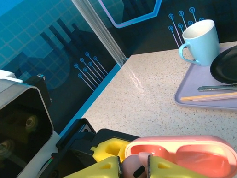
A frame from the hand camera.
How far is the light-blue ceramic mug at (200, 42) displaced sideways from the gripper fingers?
right by 6.7 in

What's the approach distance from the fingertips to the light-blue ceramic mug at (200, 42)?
15.9 in

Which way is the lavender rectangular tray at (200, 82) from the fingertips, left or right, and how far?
right by 7.1 in

